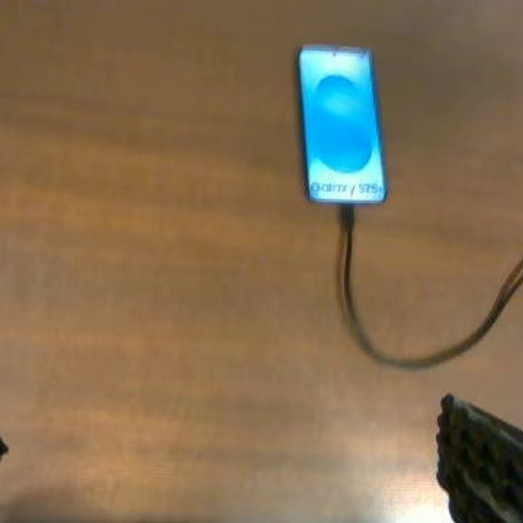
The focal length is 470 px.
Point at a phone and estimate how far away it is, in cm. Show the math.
Pixel: (346, 179)
Endpoints: (304, 127), (378, 121)
Span in pixels = √((378 - 304)² + (127 - 121)²) = 74 px
Physical span ≈ 7.4 cm
Depth = focal length × physical span / span in pixels = 470 × 7.4 / 74 = 47.0 cm
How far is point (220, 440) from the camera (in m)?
0.37
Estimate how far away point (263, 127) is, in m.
0.44
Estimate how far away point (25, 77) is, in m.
0.41
